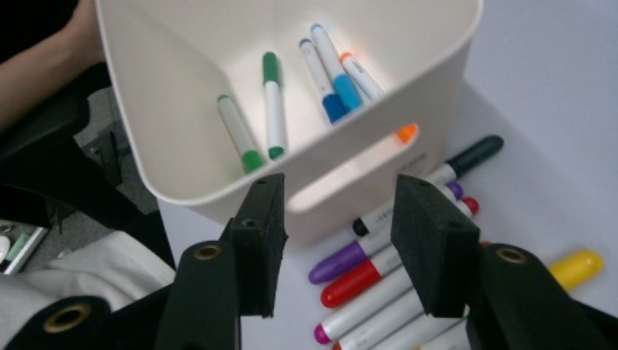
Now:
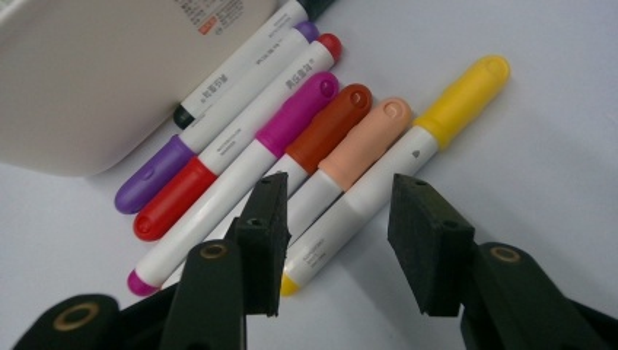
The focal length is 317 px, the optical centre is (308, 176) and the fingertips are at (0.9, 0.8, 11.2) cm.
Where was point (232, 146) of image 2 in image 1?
[395, 260]
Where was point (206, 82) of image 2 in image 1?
[381, 207]
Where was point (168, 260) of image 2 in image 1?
[343, 325]
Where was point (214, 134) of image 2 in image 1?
[382, 247]
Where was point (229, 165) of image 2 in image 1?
[390, 273]
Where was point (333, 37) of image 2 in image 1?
[474, 201]
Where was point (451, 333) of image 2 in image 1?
out of view
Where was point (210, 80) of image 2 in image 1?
[384, 208]
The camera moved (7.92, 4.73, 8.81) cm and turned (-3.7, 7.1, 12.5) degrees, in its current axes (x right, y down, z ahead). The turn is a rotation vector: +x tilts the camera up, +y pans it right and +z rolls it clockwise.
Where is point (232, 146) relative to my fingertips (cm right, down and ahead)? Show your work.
In image 1: (395, 260)
Lens distortion: small
Corrected for the turn = (395, 260) rotated by (3.7, -7.1, -12.5) degrees = (367, 221)
Shift in x = 367 − 232 = 135 px
Pixels from centre = 367 − 308 = 59 px
Depth = (focal length × move right − pixels from centre × move ahead) ÷ shift = (317 × 7.92 − 59 × 8.81) ÷ 135 = (2510.64 − 519.79) ÷ 135 = 1990.85 ÷ 135 = 14.7 cm
Right of the camera = (x − centre x) × depth ÷ focal length = (232 − 308) × 14.7 ÷ 317 = -3.5 cm
Down from the camera = (y − centre y) × depth ÷ focal length = (146 − 176) × 14.7 ÷ 317 = -1.4 cm
Offset = (right, down, depth) − fingertips = (-3.5, -1.4, 14.7) − (0.9, 0.8, 11.2) = (-4.4, -2.2, 3.5) cm
If I closed now, would that point be between the fingertips? no
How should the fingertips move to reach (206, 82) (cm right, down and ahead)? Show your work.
In image 1: (381, 207)
Lens distortion: small
Corrected for the turn = (381, 207) rotated by (3.7, -7.1, -12.5) degrees = (343, 174)
Shift in x = 343 − 206 = 137 px
Pixels from centre = 343 − 308 = 35 px
Depth = (focal length × move right − pixels from centre × move ahead) ÷ shift = (317 × 7.92 − 35 × 8.81) ÷ 137 = (2510.64 − 308.35) ÷ 137 = 2202.29 ÷ 137 = 16.1 cm
Right of the camera = (x − centre x) × depth ÷ focal length = (206 − 308) × 16.1 ÷ 317 = -5.2 cm
Down from the camera = (y − centre y) × depth ÷ focal length = (82 − 176) × 16.1 ÷ 317 = -4.8 cm
Offset = (right, down, depth) − fingertips = (-5.2, -4.8, 16.1) − (0.9, 0.8, 11.2) = (-6.1, -5.6, 4.9) cm
If I closed now, would that point be between the fingertips? no
